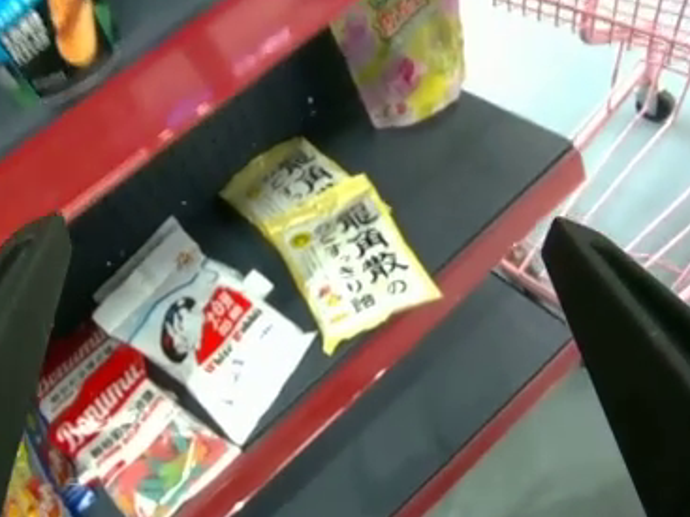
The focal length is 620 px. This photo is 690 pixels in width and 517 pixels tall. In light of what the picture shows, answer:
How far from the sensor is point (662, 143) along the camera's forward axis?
53.74 inches

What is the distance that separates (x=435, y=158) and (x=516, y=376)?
1.393ft

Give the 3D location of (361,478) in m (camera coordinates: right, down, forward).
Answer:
(0.023, 0.344, 0.974)

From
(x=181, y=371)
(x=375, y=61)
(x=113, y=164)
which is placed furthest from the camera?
(x=375, y=61)

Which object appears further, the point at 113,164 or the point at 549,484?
the point at 549,484

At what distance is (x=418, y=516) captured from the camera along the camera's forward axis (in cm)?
97.9

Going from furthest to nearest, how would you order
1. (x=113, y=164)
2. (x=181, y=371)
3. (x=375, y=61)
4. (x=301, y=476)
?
(x=301, y=476)
(x=375, y=61)
(x=181, y=371)
(x=113, y=164)

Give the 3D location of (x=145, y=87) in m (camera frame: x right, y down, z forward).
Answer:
(-0.100, -0.085, 0.300)

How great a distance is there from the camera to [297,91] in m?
0.808

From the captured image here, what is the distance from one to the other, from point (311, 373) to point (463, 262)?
212 millimetres

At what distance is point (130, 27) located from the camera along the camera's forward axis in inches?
11.83

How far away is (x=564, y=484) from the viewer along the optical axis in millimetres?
1055

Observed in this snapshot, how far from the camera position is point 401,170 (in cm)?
78.9

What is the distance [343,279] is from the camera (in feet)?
2.224

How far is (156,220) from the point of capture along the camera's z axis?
2.483ft

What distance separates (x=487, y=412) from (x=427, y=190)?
0.422 m

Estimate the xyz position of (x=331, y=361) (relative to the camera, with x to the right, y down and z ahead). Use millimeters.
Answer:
(-16, 108, 649)

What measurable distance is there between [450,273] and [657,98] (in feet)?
3.106

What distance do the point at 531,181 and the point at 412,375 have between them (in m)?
0.427

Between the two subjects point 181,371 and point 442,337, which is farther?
point 442,337

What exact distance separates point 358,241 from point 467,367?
439mm

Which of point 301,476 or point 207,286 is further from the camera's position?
point 301,476

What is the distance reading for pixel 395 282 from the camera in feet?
2.188
